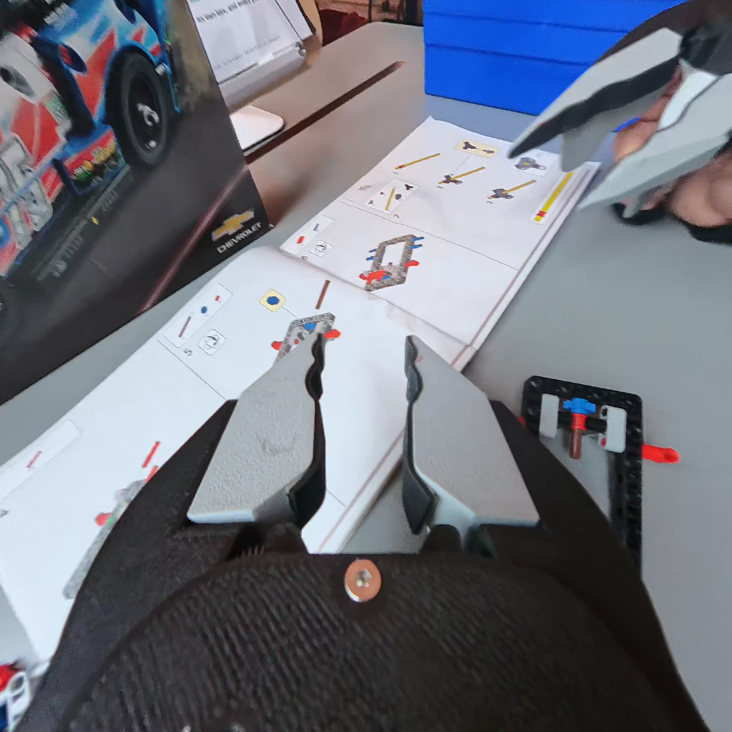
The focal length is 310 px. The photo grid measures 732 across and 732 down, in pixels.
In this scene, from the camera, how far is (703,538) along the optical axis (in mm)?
151

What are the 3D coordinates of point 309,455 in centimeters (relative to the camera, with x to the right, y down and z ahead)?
(-1.4, 2.2, 7.6)

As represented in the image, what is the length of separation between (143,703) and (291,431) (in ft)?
0.17

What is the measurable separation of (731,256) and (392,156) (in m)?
0.31

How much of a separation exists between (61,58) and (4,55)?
0.02 meters

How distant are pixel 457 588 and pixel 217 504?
4.9 cm

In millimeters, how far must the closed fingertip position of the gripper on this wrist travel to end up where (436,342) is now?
72

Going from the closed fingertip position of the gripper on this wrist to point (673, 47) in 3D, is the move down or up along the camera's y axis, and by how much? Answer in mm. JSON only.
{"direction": "up", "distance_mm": 163}

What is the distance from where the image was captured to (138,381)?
213mm

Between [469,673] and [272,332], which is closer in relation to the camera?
[469,673]

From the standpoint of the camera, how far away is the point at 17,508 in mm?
178

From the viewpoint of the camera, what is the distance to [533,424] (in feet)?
0.54

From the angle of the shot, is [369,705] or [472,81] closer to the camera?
[369,705]

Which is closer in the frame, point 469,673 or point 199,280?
point 469,673

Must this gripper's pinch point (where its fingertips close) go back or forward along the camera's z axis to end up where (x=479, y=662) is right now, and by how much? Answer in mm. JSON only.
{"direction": "back", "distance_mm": 110}

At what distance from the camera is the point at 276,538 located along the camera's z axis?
0.191 ft

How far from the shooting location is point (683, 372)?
0.20 meters

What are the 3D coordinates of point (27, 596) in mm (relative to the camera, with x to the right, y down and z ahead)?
(-172, 117, 156)

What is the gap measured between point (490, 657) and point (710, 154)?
0.792 feet

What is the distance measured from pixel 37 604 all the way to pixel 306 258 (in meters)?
0.26

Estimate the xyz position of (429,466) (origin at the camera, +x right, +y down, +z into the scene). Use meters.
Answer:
(0.015, 0.024, 0.073)

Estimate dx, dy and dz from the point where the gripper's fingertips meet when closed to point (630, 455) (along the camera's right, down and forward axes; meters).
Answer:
(0.133, 0.060, 0.002)

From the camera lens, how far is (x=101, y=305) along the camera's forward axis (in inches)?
8.90

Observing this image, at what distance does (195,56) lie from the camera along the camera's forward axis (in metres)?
0.19

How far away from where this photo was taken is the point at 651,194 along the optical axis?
0.19 meters

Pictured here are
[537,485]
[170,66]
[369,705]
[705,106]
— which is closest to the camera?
[369,705]

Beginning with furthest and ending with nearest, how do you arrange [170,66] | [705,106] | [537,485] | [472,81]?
1. [472,81]
2. [170,66]
3. [705,106]
4. [537,485]
